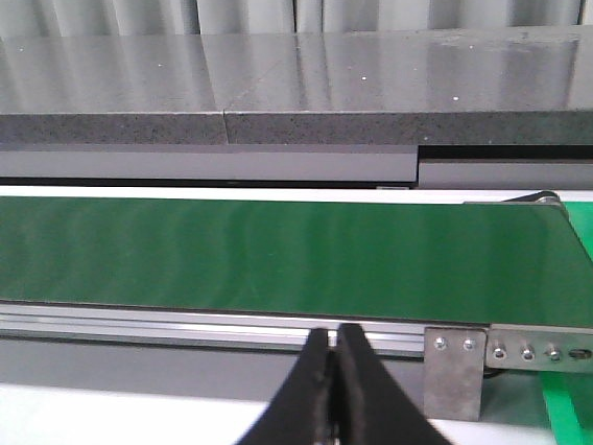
**Does the metal bracket stretch wider than 6.4 cm? Return a boolean.**
false

